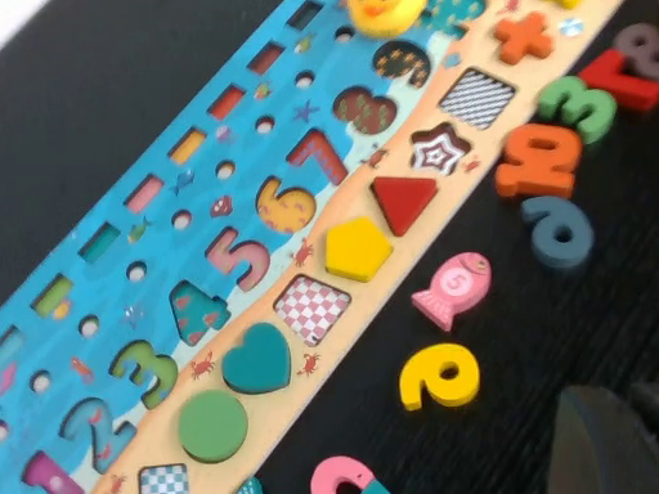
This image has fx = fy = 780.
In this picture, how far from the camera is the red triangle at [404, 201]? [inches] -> 16.6 inches
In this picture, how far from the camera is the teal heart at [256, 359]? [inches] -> 15.7 inches
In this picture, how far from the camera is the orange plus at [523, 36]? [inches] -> 18.0 inches
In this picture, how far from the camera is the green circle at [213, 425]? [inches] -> 15.2 inches
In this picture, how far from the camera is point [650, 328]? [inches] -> 14.6 inches
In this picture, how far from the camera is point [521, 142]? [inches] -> 16.6 inches
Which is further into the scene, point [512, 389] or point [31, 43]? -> Point [31, 43]
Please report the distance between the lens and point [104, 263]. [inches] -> 17.7 inches
